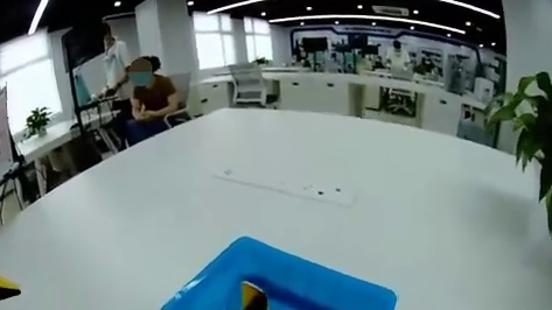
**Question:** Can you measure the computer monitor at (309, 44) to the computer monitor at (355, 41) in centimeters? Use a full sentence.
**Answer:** The direct distance between the computer monitor at (309, 44) and the computer monitor at (355, 41) works out to 96.0 cm.

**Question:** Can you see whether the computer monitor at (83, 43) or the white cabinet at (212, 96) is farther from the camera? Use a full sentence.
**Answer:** Of the computer monitor at (83, 43) and the white cabinet at (212, 96), the more remote from the camera is the white cabinet.

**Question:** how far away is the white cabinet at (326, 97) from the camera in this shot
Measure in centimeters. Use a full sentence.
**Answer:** In this image, the depth of the white cabinet at (326, 97) is roughly 231.5 cm.

